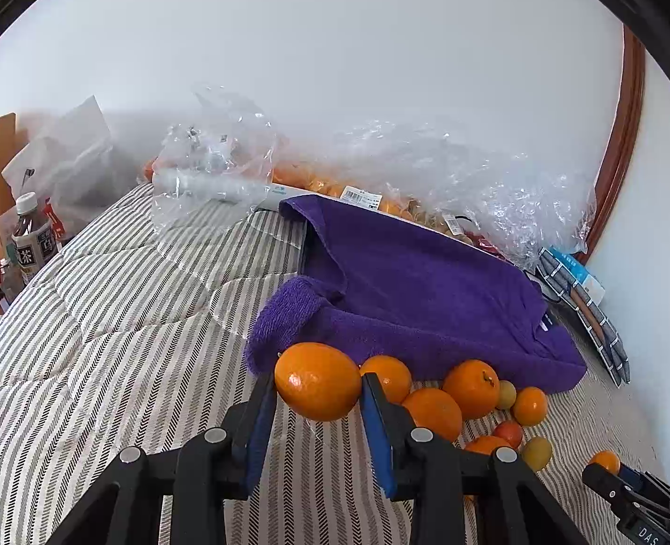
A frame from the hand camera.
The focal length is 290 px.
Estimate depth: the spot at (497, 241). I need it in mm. I'd estimate 417 mm.
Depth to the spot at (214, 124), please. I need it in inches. Looks like 11.1 in.
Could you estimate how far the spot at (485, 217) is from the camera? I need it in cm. 43.3 cm from the camera.
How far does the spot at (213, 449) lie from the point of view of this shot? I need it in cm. The depth is 6.1 cm.
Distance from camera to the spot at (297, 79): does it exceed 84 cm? no
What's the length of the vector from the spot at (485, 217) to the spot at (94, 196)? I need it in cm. Looks like 64.0 cm.
